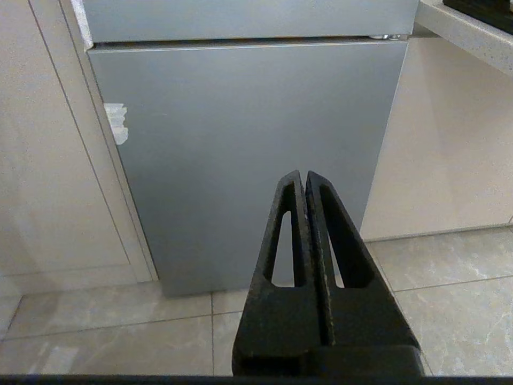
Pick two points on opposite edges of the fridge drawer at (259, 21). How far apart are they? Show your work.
Physical span ≈ 57.4 cm
Opposite edges: (87, 21), (413, 21)
Span in the image = 413 - 87 = 326 px
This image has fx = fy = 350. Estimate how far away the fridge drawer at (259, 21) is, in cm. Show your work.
Distance from the camera = focal length · physical span / span in the image = 350 · 57.4 / 326 = 61.6 cm
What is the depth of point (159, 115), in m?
0.670
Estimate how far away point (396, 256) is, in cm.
120.4
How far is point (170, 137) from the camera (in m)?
0.702
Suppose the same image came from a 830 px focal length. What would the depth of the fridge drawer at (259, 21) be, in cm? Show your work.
Distance from the camera = focal length · physical span / span in the image = 830 · 57.4 / 326 = 146.1 cm
